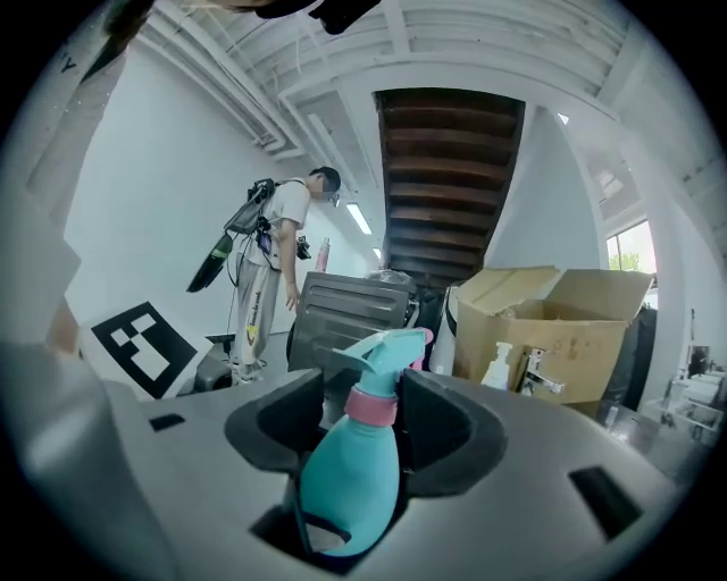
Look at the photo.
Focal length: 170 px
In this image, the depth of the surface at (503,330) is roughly 0.37 m.
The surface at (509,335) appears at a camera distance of 0.35 m.
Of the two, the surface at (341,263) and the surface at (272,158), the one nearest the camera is the surface at (272,158).
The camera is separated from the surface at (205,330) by 1.29 m.
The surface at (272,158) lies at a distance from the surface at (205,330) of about 2.04 m.
